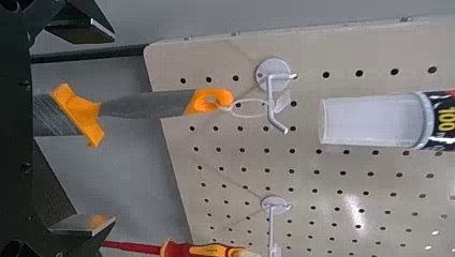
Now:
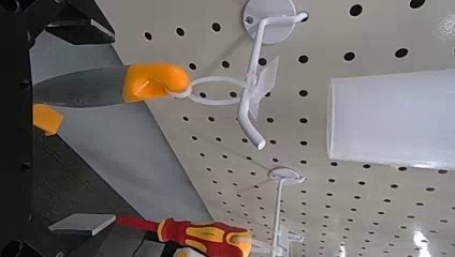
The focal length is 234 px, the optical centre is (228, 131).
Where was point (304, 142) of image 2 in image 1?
[292, 170]
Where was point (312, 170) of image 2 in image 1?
[298, 198]
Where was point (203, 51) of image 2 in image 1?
hidden
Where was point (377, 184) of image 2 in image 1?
[348, 210]
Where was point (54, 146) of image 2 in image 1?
[44, 180]
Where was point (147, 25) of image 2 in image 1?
[183, 73]
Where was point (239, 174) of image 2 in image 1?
[234, 204]
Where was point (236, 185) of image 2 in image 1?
[229, 218]
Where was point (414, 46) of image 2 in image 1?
hidden
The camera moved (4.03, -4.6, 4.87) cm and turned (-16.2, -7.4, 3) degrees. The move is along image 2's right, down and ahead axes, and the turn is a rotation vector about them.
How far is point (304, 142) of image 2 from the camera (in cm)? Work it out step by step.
Match in image 1: (292, 170)
Lens distortion: small
With the camera's turn undone = (292, 170) rotated by (16.2, 7.4, -3) degrees = (326, 99)
Disparity in y = 99 - 142 = -43 px
Pixels from centre = 99 - 131 = -32 px
Depth = (focal length · move down - pixels from centre · move ahead) / disparity = (234 · (-4.6) - (-32) · 4.87) / (-43) = (-1076.4 - (-155.84)) / (-43) = -920.56 / (-43) = 21.4 cm
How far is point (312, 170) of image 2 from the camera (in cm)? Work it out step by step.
Match in image 1: (298, 198)
Lens distortion: small
With the camera's turn undone = (298, 198) rotated by (16.2, 7.4, -3) degrees = (331, 127)
Disparity in y = 127 - 170 = -43 px
Pixels from centre = 127 - 131 = -4 px
Depth = (focal length · move down - pixels from centre · move ahead) / disparity = (234 · (-4.6) - (-4) · 4.87) / (-43) = (-1076.4 - (-19.48)) / (-43) = -1056.92 / (-43) = 24.6 cm
